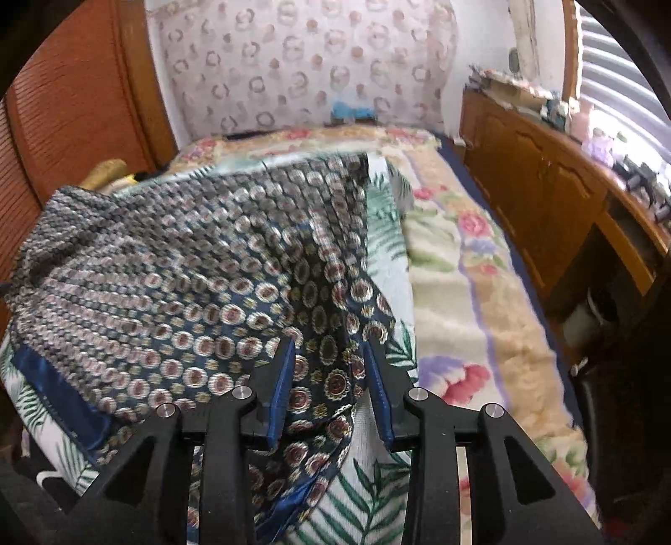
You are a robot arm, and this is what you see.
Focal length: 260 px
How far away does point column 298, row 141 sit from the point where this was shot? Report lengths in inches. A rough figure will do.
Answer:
45 inches from the camera.
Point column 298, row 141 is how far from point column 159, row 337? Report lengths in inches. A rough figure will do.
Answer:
I'd say 48 inches.
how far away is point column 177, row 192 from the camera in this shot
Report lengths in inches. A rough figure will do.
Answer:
Close to 11 inches.
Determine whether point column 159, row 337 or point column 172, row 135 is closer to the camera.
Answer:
point column 159, row 337
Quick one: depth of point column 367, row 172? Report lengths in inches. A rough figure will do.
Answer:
Roughly 11 inches.
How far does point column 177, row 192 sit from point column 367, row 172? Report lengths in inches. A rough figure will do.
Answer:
~10 inches
